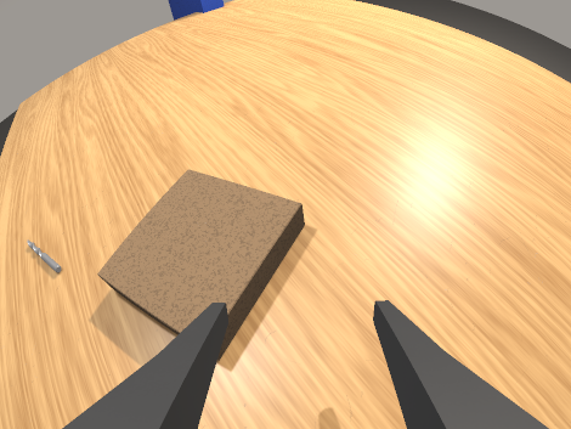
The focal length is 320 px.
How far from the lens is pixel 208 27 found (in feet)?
2.889

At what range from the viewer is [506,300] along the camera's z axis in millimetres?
225

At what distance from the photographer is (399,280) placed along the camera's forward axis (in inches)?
10.08

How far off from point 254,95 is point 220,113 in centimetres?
6.7

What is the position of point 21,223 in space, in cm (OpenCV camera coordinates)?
(-42.3, 0.2, 39.4)

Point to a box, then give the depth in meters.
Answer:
(204, 252), 0.263 meters

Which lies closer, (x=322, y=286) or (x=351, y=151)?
(x=322, y=286)

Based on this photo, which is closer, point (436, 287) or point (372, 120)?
point (436, 287)

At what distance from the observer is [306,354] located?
226mm

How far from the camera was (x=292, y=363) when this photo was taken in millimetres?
223

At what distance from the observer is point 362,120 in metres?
0.414

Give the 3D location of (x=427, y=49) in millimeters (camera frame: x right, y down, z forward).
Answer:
(296, -361, 583)

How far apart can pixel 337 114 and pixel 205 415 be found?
0.389 metres

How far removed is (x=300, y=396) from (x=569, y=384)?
0.228m

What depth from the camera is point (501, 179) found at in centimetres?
31.7

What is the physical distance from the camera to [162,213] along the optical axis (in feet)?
0.990

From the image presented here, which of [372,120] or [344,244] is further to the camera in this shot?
[372,120]

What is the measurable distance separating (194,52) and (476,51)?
66.5cm
